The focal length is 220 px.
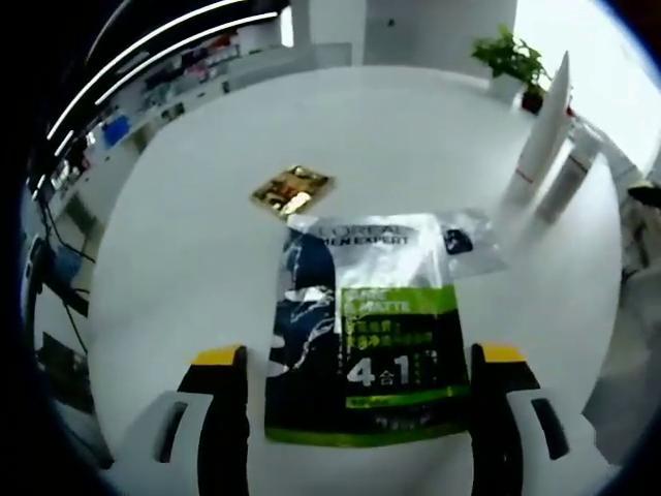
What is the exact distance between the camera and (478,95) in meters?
0.527

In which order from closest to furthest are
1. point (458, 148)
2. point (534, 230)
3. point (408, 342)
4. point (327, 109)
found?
point (408, 342), point (534, 230), point (458, 148), point (327, 109)

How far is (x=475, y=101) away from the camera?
449mm

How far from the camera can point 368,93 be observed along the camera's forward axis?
39.8 centimetres

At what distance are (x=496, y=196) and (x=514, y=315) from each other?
133 millimetres

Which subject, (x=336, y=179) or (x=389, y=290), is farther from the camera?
(x=336, y=179)

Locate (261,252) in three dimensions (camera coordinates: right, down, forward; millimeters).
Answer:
(-68, -1, 157)

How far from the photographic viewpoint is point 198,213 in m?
0.187

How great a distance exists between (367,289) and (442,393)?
3.11 inches

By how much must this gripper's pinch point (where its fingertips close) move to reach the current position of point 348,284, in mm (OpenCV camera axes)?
(0, -31, 13)

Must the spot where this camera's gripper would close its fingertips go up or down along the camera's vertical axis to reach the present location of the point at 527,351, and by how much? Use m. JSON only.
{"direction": "down", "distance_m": 0.018}

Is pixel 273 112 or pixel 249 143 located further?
pixel 273 112

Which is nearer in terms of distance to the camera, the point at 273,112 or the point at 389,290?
the point at 389,290

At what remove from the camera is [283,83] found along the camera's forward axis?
54.7cm

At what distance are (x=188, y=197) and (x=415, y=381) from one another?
0.947ft

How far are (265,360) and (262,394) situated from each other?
0.022m

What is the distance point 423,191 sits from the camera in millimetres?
194

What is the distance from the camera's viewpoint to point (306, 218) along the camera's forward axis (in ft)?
0.574

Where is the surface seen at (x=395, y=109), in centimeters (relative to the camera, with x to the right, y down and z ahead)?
(7.8, -26.5, 33.2)

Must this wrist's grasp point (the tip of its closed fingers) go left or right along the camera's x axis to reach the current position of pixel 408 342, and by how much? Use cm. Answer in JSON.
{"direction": "right", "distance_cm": 3.5}

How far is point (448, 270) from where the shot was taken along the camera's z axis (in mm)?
145

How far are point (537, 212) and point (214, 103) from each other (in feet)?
3.003

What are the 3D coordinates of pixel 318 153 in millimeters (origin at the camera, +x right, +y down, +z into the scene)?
(-39, -117, 235)

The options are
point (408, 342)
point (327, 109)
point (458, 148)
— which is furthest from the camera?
point (327, 109)

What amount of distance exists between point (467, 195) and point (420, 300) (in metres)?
0.129

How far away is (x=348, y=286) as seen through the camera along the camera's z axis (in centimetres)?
13.6

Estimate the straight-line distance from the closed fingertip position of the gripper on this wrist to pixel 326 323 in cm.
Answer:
1.6
